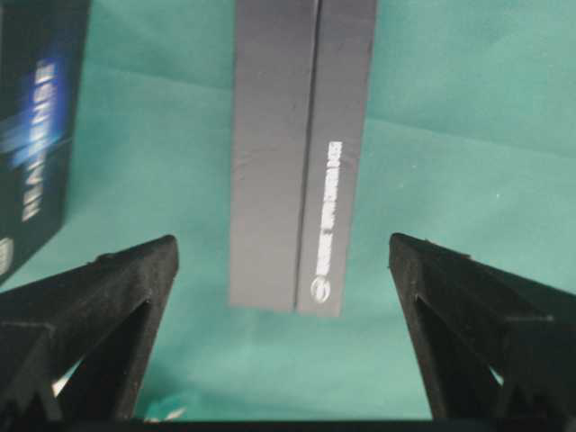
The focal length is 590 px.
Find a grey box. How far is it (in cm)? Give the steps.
Location: (302, 153)
Edge pixels: (231, 155), (358, 158)
Span in pixels = sqrt((358 - 231)^2 + (158 - 155)^2) = 127 px
Actual span: about 5.1 cm
Depth = focal length * actual span / span in pixels = 590 * 5.1 / 127 = 23.7 cm
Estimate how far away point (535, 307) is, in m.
0.098
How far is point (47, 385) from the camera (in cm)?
9.4
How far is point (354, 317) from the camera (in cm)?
37.1
